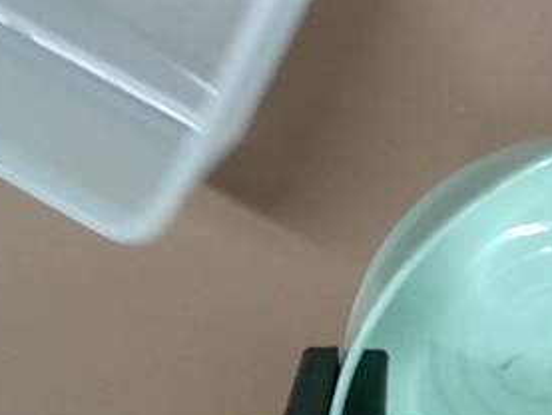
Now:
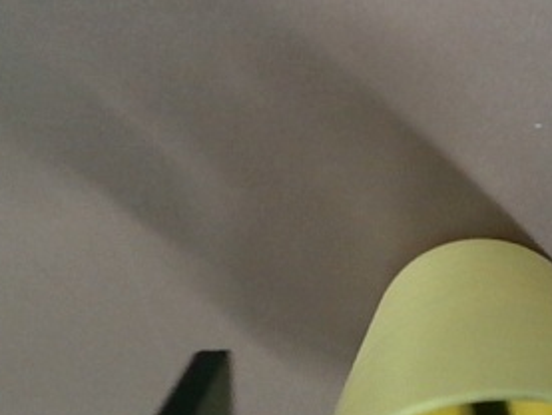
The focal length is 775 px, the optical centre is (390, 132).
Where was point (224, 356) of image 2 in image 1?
on the gripper
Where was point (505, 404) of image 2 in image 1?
on the gripper
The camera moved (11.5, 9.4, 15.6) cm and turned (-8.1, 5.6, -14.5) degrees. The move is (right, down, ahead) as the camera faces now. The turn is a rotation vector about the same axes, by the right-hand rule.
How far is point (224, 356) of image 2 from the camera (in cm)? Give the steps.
Match in image 1: it moves with the camera, so can't triangulate
Estimated depth: about 16.3 cm
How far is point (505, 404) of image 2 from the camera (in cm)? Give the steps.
Match in image 1: it moves with the camera, so can't triangulate
Estimated depth: about 13.5 cm
